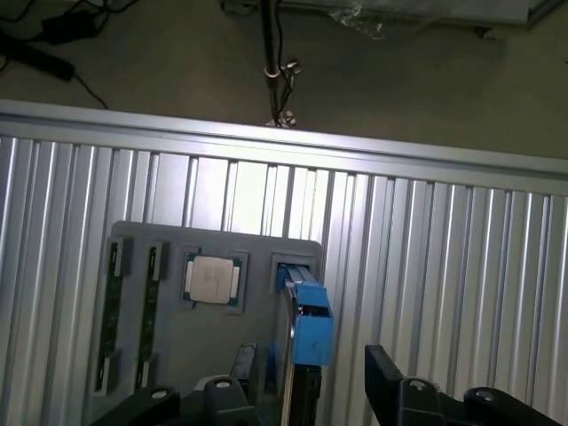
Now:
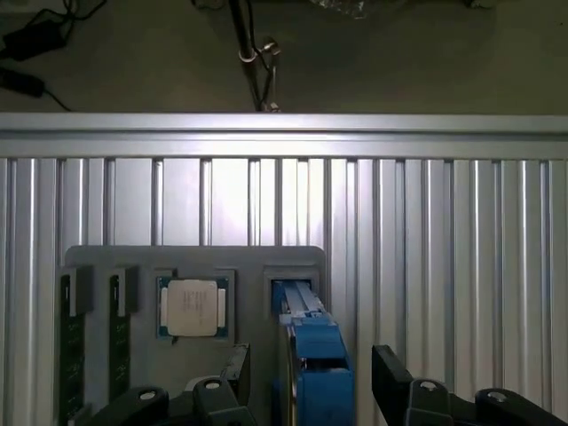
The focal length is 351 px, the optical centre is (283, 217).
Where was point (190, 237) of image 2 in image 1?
[213, 223]
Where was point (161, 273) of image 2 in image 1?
[189, 250]
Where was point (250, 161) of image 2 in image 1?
[269, 166]
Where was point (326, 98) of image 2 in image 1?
[337, 109]
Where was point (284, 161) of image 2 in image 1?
[296, 169]
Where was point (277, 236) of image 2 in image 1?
[284, 230]
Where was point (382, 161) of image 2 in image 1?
[376, 178]
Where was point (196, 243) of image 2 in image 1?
[218, 228]
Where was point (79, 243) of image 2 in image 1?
[123, 219]
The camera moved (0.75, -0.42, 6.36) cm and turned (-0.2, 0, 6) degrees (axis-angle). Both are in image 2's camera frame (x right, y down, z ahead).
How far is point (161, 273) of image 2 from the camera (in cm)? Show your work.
Same point in image 1: (189, 250)
Lens distortion: small
With the camera's turn undone = (189, 250) rotated by (0.2, 0, -6) degrees = (193, 258)
Shift in x = 193 - 161 = 32 px
Pixels from centre = 193 - 283 = -90 px
Depth = (focal length * move right - pixels from centre * move ahead) / shift = (351 * 0.75 - (-90) * 6.36) / 32 = (263.25 - (-572.4)) / 32 = 835.65 / 32 = 26.1 cm
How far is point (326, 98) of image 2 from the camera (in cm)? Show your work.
Same point in image 1: (337, 109)
Lens distortion: small
With the camera's turn undone = (337, 109) rotated by (0.2, 0, -6) degrees = (325, 103)
Shift in y = 103 - 98 = 5 px, too small to triangulate
Depth by eye: about 111.7 cm
